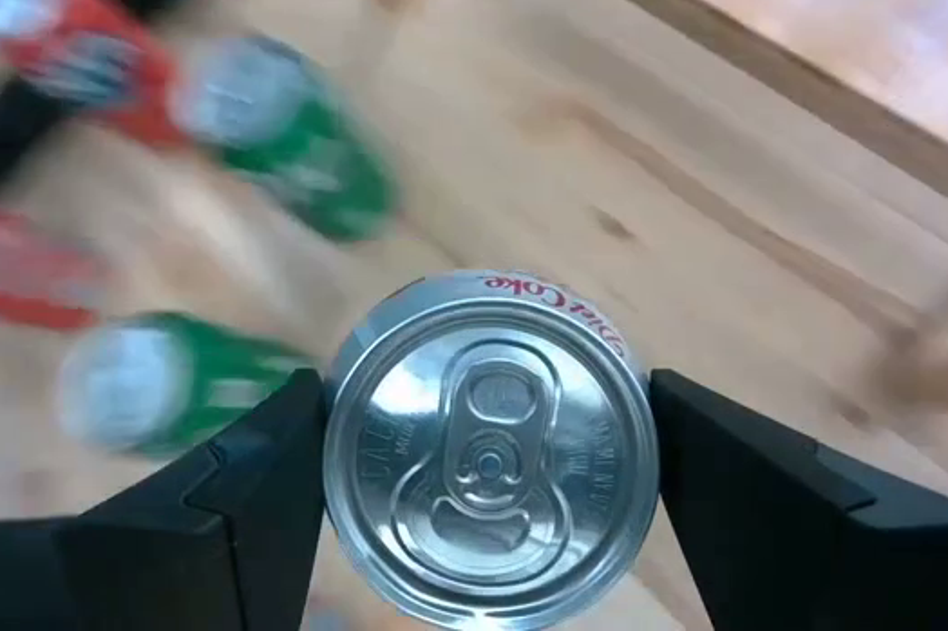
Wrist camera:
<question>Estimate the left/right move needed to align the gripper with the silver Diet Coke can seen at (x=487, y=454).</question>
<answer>left: 0.4 centimeters</answer>
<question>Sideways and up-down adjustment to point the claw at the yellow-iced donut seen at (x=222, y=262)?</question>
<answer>I don't see the yellow-iced donut anywhere in the frame.</answer>
